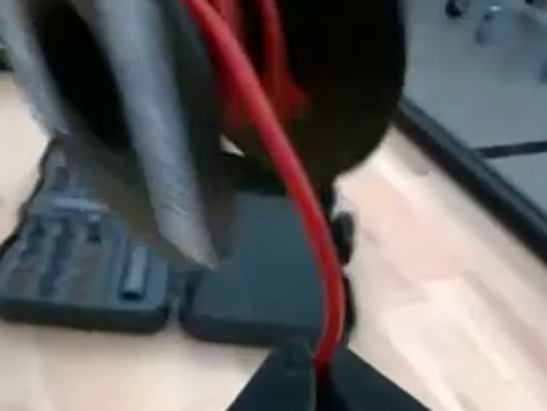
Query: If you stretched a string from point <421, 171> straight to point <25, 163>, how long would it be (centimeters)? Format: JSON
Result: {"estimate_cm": 28.6}
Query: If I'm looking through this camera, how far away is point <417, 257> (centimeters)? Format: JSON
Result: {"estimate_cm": 41.2}
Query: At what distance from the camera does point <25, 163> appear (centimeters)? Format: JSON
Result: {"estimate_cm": 42.6}
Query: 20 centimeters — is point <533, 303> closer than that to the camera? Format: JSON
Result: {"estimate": false}
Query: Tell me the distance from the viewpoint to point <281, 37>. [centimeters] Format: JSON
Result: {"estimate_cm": 9.6}
